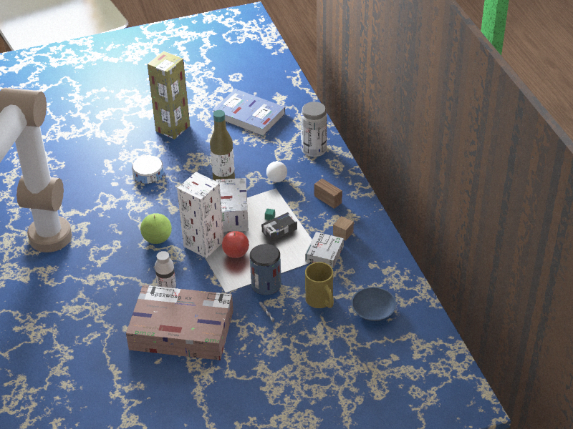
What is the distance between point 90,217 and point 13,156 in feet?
1.166

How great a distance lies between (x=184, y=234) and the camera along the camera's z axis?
2.817 metres

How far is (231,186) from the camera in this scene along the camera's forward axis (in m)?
2.910

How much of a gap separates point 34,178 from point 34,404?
21.80 inches

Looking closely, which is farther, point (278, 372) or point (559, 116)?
point (559, 116)

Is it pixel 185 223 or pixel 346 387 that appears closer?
pixel 346 387

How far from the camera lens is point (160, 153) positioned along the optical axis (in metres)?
3.129

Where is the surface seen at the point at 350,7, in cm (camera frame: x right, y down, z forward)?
(19.8, -63.9, 345.1)

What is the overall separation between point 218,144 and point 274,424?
0.812 meters

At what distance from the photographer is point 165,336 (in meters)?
2.559

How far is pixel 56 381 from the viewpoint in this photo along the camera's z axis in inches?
100.23

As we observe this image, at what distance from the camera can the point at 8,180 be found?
305.7 centimetres

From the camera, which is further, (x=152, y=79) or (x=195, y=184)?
(x=152, y=79)

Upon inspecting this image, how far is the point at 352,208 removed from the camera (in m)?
2.949

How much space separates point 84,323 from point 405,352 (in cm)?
76.5

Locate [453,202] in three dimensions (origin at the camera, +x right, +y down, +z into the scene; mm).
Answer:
(449, -32, 3010)

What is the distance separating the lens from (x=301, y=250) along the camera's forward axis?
9.304ft

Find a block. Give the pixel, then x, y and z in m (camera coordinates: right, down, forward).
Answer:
(328,193), at (0.110, -0.055, 2.931)

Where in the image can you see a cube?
(343, 228)
